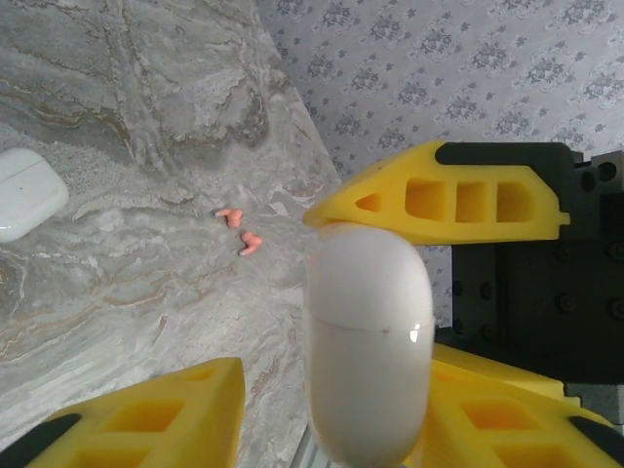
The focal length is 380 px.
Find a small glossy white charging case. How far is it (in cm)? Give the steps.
Position in the image: (33, 192)
Opposite edges: (34, 151), (34, 227)
Span in the image = 227 - 151 = 76 px
True span ≈ 4.9 cm
Distance from the camera = focal length · true span / span in the image = 380 · 4.9 / 76 = 24.5 cm
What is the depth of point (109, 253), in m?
0.28
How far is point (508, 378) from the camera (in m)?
0.10
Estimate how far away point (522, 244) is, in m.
0.13
